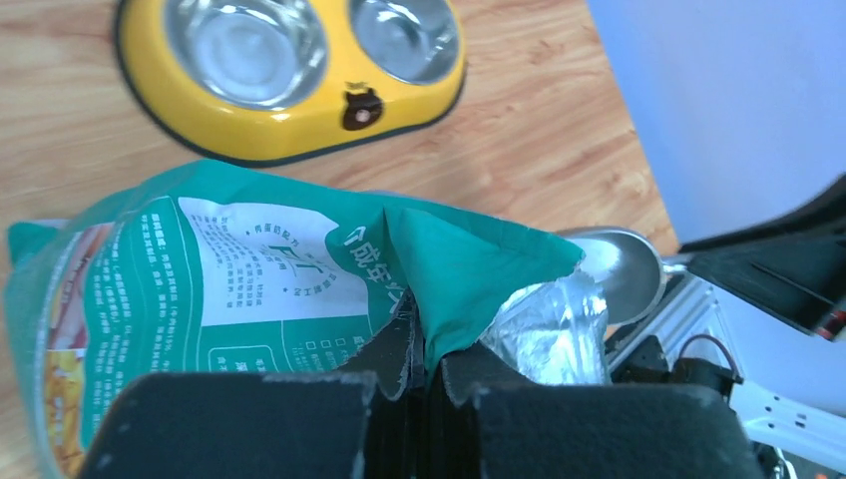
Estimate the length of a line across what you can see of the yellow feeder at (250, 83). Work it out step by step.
Physical span: about 34.3 cm
Edges: (127, 83), (462, 83)
Apparent span = 462 - 127 = 335 px
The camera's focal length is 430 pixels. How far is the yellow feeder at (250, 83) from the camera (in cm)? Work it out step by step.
Distance = focal length * physical span / apparent span = 430 * 34.3 / 335 = 44.0 cm
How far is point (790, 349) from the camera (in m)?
0.752
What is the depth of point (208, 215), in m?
0.180
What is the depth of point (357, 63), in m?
0.437
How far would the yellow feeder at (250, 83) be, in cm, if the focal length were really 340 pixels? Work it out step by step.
Distance = focal length * physical span / apparent span = 340 * 34.3 / 335 = 34.8 cm
